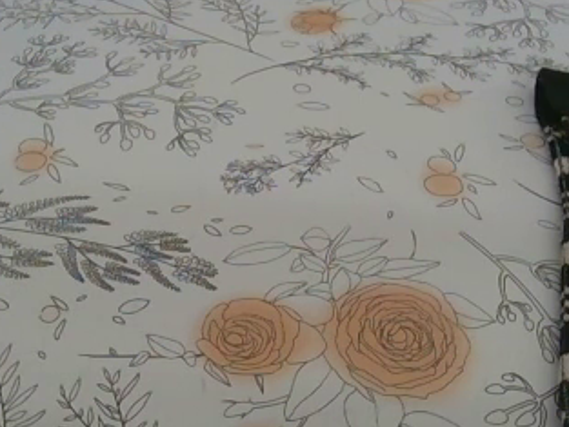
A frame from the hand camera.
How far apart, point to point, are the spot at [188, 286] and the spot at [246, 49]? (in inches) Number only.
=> 5
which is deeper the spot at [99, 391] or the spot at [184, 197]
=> spot at [184, 197]
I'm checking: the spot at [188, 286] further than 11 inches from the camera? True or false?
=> false
